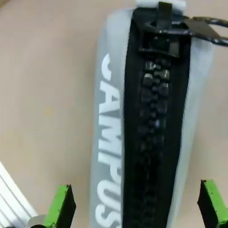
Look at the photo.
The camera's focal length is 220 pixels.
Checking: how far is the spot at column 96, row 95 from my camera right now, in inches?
7.4
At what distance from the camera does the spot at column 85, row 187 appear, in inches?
8.6
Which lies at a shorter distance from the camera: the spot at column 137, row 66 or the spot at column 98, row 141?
spot at column 137, row 66
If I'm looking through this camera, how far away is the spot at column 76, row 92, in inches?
7.9
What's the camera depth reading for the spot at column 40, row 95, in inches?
8.0
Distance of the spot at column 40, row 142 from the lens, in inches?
8.3
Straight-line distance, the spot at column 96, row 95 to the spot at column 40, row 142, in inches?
3.0
